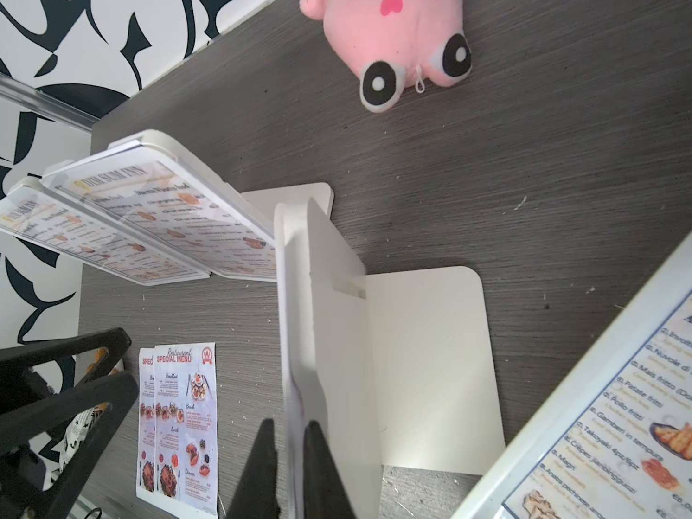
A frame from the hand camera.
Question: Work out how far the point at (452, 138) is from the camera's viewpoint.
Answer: 29.1 cm

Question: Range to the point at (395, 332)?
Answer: 29.3 cm

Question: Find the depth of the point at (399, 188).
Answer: 30.7 cm

